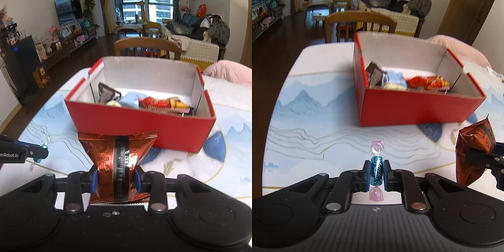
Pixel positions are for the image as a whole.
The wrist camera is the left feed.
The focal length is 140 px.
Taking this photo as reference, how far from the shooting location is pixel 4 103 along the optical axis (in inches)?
56.38

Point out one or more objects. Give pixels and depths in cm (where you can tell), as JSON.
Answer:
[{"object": "dark brown pack", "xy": [107, 94], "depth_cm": 36.1}, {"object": "Oreo pack", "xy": [119, 163], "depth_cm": 12.4}, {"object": "red box", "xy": [139, 124], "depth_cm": 25.5}, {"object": "wooden chair", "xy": [146, 45], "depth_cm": 85.3}, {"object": "pink cloth", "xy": [240, 75]}, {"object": "light blue pack", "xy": [129, 100], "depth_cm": 38.0}]

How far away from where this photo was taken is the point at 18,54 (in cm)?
147.5

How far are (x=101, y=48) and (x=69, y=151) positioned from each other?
336.9 cm

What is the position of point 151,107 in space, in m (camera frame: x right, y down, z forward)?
(0.057, -0.040, 0.316)

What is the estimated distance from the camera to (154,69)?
38.5cm

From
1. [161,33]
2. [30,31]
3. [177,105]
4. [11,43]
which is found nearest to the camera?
[177,105]

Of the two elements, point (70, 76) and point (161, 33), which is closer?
point (70, 76)

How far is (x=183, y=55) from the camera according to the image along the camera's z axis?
1.64 metres

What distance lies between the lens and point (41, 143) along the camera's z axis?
1.082ft

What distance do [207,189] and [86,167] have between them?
0.827 feet

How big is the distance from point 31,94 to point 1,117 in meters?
0.67

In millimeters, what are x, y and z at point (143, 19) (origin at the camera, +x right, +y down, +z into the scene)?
(574, -3214, 3487)

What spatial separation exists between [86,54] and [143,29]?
1787 millimetres

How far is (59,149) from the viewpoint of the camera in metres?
0.31

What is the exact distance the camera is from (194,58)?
5.330 feet

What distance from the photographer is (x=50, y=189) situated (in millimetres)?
69

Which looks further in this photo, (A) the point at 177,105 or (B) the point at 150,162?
(A) the point at 177,105
